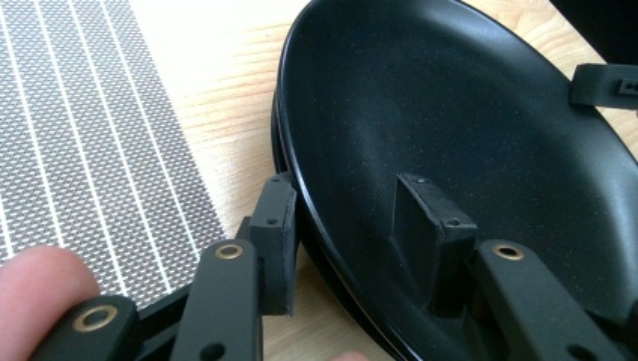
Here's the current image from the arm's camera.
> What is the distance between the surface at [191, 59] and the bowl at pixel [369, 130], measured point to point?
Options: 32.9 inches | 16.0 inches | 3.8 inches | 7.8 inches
3.8 inches
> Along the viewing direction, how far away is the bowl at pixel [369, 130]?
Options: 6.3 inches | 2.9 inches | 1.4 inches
6.3 inches
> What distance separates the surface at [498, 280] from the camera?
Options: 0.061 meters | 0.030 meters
0.061 meters
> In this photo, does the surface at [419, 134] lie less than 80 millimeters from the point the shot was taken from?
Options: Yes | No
No
